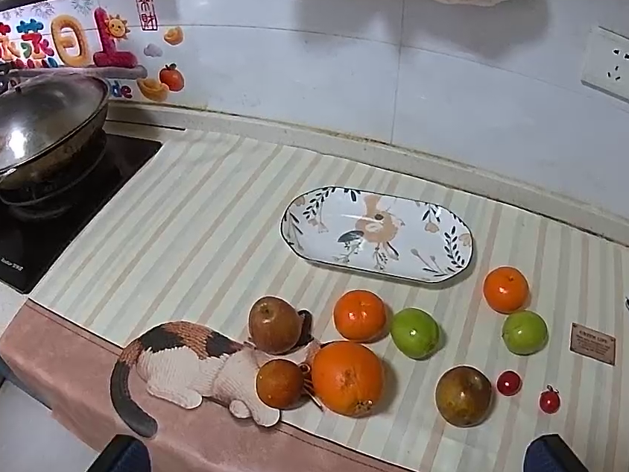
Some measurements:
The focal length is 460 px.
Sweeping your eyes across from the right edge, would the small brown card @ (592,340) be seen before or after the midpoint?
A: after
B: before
B

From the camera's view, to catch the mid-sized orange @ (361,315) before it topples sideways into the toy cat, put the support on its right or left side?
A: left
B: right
A

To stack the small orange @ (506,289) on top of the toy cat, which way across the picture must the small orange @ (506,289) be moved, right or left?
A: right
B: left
B

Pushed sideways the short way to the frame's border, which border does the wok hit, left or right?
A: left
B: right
A

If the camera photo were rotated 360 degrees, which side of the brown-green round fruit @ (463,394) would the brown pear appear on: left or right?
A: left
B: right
A

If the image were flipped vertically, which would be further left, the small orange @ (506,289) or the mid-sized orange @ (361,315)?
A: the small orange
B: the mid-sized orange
B

